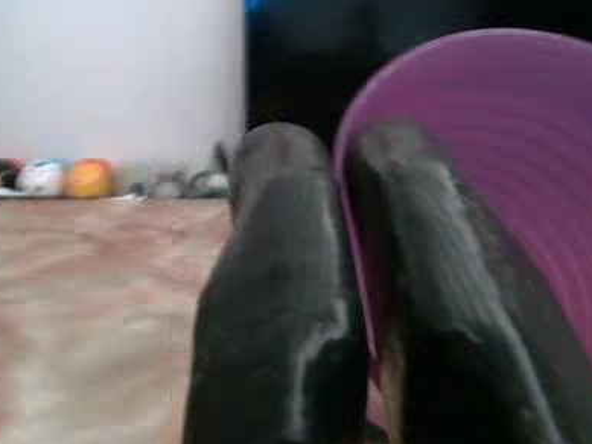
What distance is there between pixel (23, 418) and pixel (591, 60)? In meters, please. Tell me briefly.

Approximately 0.365 m.

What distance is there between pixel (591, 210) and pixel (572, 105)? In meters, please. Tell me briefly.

Approximately 0.022 m.

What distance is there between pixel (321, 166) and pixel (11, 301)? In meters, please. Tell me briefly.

Approximately 0.505 m.

